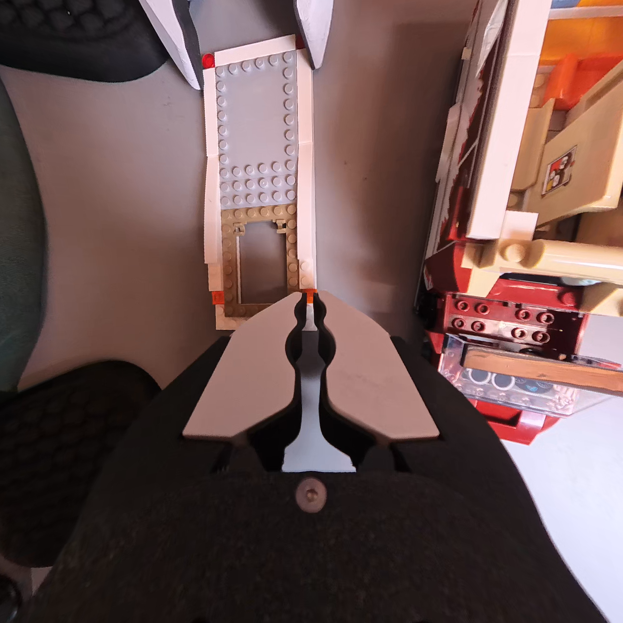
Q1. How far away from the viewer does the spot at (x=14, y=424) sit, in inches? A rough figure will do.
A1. The spot at (x=14, y=424) appears at a camera distance of 7 in.

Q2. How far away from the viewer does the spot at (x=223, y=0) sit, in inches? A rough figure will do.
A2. The spot at (x=223, y=0) appears at a camera distance of 6 in.

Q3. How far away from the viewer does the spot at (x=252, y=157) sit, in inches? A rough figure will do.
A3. The spot at (x=252, y=157) appears at a camera distance of 6 in.

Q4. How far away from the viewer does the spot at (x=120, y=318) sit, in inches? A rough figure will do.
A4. The spot at (x=120, y=318) appears at a camera distance of 7 in.

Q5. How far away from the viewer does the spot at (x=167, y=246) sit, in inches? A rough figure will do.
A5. The spot at (x=167, y=246) appears at a camera distance of 7 in.

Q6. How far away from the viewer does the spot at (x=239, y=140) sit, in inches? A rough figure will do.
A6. The spot at (x=239, y=140) appears at a camera distance of 6 in.

